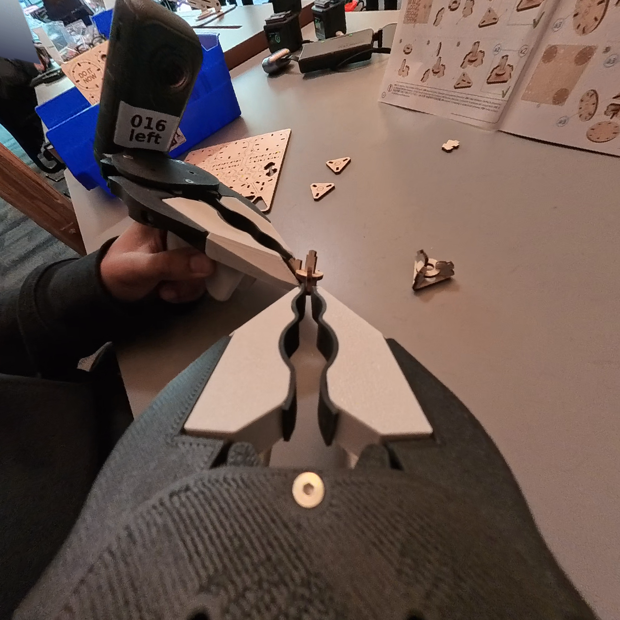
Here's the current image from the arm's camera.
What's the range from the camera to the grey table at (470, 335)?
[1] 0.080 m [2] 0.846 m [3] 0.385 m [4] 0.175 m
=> 4
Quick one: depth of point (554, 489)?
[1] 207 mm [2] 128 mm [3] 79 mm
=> 2
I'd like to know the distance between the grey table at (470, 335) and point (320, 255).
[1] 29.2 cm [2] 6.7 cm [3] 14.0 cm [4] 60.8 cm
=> 3
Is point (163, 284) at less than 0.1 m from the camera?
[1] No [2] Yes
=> 1
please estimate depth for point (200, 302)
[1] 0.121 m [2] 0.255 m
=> 2
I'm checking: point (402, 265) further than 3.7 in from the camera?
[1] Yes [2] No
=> 1
